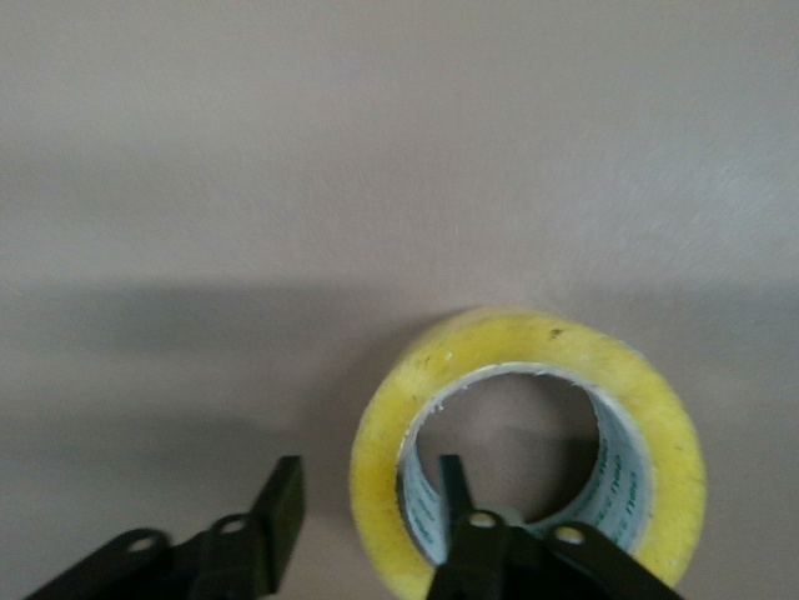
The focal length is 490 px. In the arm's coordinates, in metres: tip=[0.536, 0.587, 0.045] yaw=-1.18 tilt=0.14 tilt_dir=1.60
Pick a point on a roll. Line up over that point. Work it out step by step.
Roll: at (370, 469)
Going straight down, the gripper lands at: (370, 478)
Error right in the image ≈ 0.002 m
Error up in the image ≈ 0.007 m
Image right, in the arm's axes = (cos(yaw), sin(yaw)) = (cos(-1.18), sin(-1.18)) = (0.381, -0.925)
Image up, in the arm's axes = (-sin(yaw), cos(yaw)) = (0.925, 0.381)
Move = error right × image right + error up × image up = 0.002 × (0.381, -0.925) + 0.007 × (0.925, 0.381) = (0.007, 0.001) m
New position = tip + move = (0.536, 0.587) + (0.007, 0.001) = (0.543, 0.588) m
Length of the move = √(0.007² + 0.001²) = 0.007 m
Lined up already (within 0.02 m)? 0.007 < 0.02, so yes
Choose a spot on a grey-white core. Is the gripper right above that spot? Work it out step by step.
Grey-white core: at (618, 473)
Going straight down, the gripper lands at: (370, 478)
Error right in the image ≈ 0.085 m
Error up in the image ≈ -0.001 m
Image right, in the arm's axes = (cos(yaw), sin(yaw)) = (cos(-1.18), sin(-1.18)) = (0.381, -0.925)
Image up, in the arm's axes = (-sin(yaw), cos(yaw)) = (0.925, 0.381)
Move = error right × image right + error up × image up = 0.085 × (0.381, -0.925) + (-0.001) × (0.925, 0.381) = (0.031, -0.079) m
New position = tip + move = (0.536, 0.587) + (0.031, -0.079) = (0.567, 0.508) m
Length of the move = √(0.031² + (-0.079)²) = 0.085 m
Lined up (within 0.02 m)? 0.085 ≥ 0.02, so no
